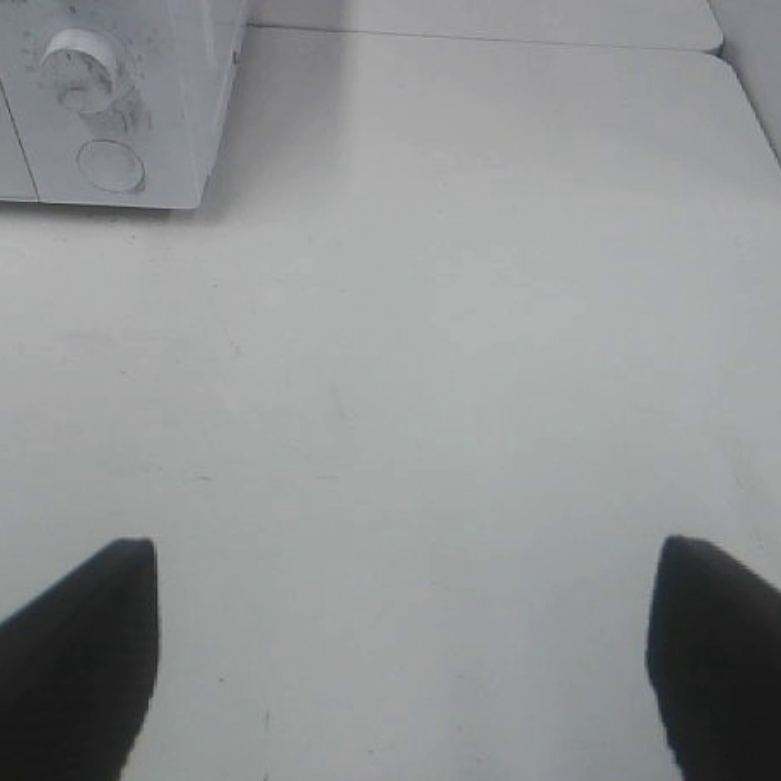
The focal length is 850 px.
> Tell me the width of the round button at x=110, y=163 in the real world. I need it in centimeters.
Probably around 3.6 cm.
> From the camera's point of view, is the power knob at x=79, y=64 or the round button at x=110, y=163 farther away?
The round button is the farther one.
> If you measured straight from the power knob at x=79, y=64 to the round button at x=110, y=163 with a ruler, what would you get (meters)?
About 0.072 m.
